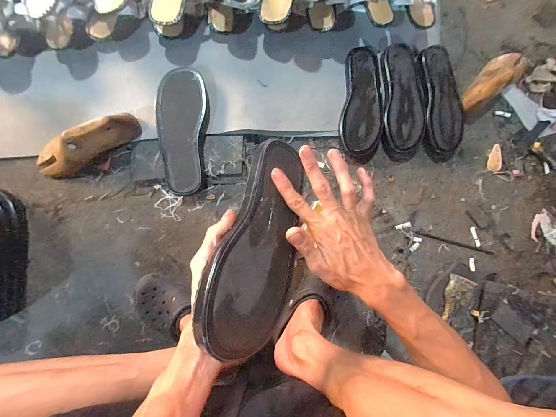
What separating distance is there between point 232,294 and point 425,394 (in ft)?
0.645

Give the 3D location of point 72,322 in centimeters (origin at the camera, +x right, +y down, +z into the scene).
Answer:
(-43.0, 23.8, 51.6)

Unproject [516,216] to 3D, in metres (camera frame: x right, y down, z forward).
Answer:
(0.618, 0.021, 0.640)

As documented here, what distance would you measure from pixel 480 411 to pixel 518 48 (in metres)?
0.879

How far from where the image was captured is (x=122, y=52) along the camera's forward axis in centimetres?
52.8

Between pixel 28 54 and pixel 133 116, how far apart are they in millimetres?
260

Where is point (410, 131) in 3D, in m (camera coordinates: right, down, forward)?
(0.318, -0.185, 0.592)

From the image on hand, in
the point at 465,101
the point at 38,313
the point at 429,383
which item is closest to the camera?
the point at 429,383

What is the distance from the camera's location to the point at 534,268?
24.81 inches

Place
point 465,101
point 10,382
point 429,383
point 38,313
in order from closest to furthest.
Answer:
point 429,383 < point 10,382 < point 38,313 < point 465,101

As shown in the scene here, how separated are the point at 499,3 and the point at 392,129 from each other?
0.495 m

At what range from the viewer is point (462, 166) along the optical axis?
24.46 inches

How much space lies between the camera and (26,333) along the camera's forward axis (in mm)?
498

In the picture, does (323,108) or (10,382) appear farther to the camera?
(323,108)

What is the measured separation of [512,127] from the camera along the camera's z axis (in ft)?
2.126

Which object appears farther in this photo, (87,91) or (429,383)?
(87,91)

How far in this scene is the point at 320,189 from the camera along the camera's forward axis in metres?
0.299

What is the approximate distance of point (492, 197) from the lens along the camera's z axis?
2.071 ft

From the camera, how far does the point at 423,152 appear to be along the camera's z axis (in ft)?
1.998

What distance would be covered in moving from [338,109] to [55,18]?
62.0 cm

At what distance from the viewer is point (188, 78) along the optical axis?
0.502 meters

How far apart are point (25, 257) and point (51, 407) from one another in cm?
32.8

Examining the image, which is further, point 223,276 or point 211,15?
point 211,15
